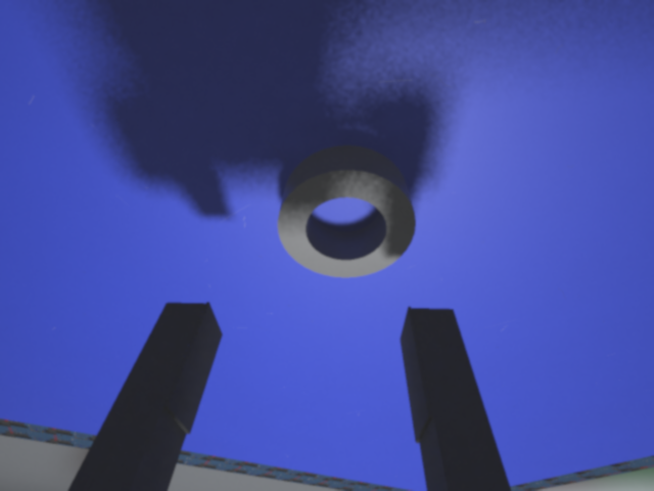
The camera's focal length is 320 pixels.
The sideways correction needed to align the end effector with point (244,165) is 3 cm left.
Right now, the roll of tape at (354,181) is 5 cm from the gripper tips.
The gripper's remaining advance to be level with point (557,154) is 5 cm.
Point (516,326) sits 15 cm from the gripper's fingertips.
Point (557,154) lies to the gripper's right.
